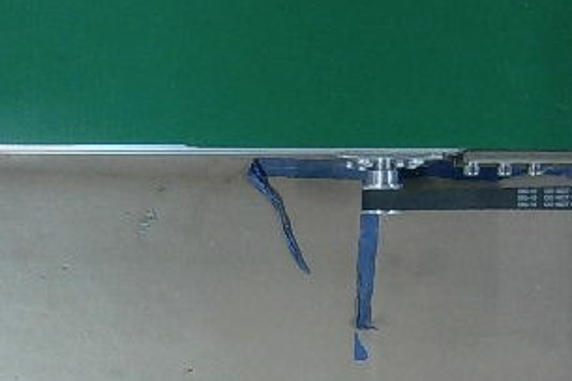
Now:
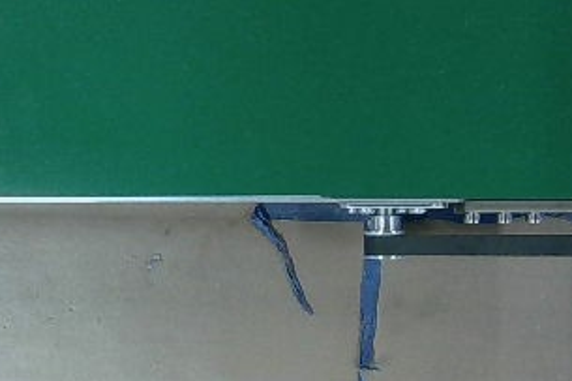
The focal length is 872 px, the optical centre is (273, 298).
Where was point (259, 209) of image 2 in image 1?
[255, 165]
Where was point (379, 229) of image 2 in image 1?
[378, 183]
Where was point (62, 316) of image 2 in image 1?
[55, 274]
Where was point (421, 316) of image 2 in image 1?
[419, 274]
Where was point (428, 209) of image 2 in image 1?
[427, 160]
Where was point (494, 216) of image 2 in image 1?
[493, 168]
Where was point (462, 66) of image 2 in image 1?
[462, 13]
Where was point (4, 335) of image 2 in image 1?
out of view
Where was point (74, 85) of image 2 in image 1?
[67, 31]
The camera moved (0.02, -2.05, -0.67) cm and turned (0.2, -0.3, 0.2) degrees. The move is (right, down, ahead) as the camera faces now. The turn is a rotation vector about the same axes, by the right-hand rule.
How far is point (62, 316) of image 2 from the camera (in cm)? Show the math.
Same point in image 1: (55, 274)
Lens distortion: small
Without the rotation = (55, 274) rotated by (-0.2, 0.3, -0.2) degrees = (60, 278)
Disparity in y = 278 − 316 = -38 px
Pixels from centre = 278 − 298 = -20 px
Depth = (focal length × move down − pixels from centre × move ahead) / disparity = (872 × (-2.05) − (-20) × (-0.67)) / (-38) = (-1787.6 − 13.4) / (-38) = -1801 / (-38) = 47.4 cm
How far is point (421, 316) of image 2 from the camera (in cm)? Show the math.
Same point in image 1: (419, 274)
Lens distortion: small
Without the rotation = (419, 274) rotated by (-0.2, 0.3, -0.2) degrees = (424, 277)
Disparity in y = 277 − 316 = -39 px
Pixels from centre = 277 − 298 = -21 px
Depth = (focal length × move down − pixels from centre × move ahead) / disparity = (872 × (-2.05) − (-21) × (-0.67)) / (-39) = (-1787.6 − 14.07) / (-39) = -1801.67 / (-39) = 46.2 cm
